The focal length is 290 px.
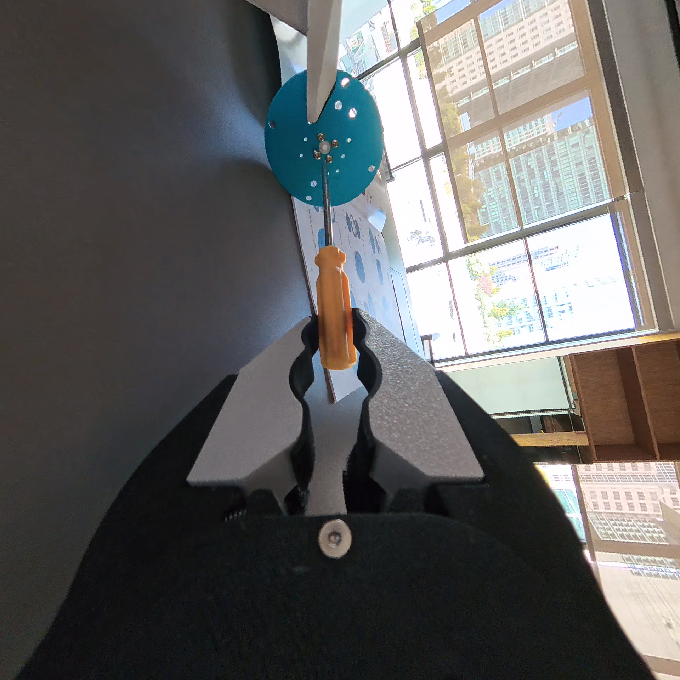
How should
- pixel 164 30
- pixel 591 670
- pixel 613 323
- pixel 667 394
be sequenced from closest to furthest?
1. pixel 591 670
2. pixel 164 30
3. pixel 667 394
4. pixel 613 323

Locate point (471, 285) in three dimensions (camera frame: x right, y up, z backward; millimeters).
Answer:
(1517, 633, -3299)

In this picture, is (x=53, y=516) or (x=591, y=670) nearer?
(x=591, y=670)

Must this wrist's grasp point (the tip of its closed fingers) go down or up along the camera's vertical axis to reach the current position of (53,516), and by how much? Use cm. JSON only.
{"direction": "down", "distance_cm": 5.8}

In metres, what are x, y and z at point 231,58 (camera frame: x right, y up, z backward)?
(-0.069, 0.179, -0.182)

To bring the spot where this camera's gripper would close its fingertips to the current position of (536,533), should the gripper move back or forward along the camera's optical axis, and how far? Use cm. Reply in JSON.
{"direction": "back", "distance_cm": 9.9}

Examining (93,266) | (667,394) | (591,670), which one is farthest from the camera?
(667,394)

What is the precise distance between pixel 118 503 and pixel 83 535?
34 mm

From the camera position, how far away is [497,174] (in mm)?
3078

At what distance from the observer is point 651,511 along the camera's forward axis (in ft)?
8.722

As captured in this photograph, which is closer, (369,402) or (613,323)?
(369,402)

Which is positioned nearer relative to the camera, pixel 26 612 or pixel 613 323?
pixel 26 612

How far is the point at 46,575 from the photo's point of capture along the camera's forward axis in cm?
6.9

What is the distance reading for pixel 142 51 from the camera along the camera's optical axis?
12.3 centimetres

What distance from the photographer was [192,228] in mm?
129

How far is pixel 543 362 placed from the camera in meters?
2.964

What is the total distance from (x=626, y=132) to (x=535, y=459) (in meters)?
3.101

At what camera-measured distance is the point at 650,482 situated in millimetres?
2639

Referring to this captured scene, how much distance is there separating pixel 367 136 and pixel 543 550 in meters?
0.225

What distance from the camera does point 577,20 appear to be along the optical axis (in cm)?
263.8

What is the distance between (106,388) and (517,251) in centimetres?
371.9

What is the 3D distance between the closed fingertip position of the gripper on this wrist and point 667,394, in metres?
3.649

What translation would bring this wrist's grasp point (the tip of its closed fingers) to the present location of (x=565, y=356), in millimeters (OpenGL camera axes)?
(2042, -166, -2433)

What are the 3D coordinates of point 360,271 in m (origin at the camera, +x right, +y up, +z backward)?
(0.025, 0.081, -0.339)

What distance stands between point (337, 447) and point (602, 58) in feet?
13.354

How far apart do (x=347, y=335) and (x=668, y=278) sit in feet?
11.797

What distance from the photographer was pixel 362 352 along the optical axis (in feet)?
0.348
